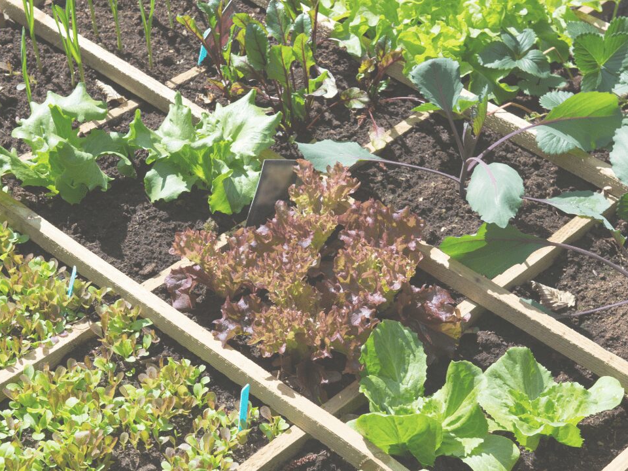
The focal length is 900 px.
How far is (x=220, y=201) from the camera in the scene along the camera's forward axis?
3208mm

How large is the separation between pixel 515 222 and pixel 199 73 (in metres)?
1.54

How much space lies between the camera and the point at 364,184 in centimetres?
344

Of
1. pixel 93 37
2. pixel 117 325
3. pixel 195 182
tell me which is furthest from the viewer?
pixel 93 37

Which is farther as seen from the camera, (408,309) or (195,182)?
(195,182)

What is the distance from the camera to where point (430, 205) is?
11.0 ft

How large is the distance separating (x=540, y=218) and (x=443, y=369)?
779 mm

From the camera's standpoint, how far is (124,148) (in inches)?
136

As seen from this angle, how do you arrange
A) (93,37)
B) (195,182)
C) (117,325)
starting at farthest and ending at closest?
(93,37) > (195,182) > (117,325)

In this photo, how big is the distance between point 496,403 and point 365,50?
179cm

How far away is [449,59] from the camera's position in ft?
10.4

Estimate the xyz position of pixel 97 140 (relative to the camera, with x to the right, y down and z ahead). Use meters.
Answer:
(-0.80, -0.35, 3.37)

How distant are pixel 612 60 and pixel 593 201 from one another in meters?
0.79

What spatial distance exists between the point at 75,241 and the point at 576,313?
1741 millimetres

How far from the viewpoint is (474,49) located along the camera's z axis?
3.75 m

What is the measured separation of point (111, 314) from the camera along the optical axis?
114 inches

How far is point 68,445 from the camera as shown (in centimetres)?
245

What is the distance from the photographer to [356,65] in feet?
13.0

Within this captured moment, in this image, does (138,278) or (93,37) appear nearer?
(138,278)

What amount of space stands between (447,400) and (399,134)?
1354 millimetres

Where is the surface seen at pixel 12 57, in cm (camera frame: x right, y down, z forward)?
(-133, -78, 403)

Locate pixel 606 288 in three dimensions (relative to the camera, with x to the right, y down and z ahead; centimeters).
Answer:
(100, 18, 306)

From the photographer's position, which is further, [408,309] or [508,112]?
[508,112]
